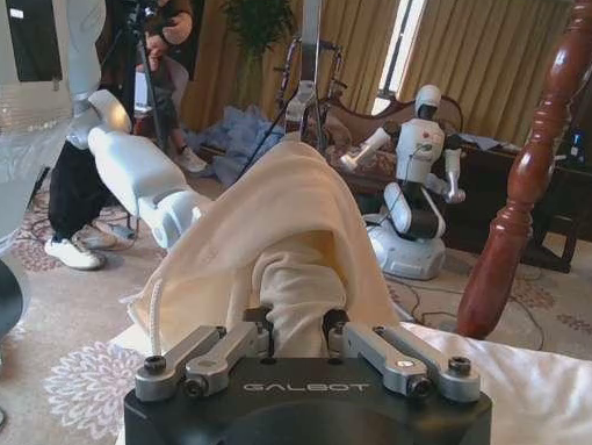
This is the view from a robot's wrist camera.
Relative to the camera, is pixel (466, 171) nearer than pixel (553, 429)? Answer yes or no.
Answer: no
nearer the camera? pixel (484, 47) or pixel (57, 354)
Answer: pixel (57, 354)
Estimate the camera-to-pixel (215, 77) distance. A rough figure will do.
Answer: approximately 463 centimetres
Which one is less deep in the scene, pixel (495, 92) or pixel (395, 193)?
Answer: pixel (395, 193)
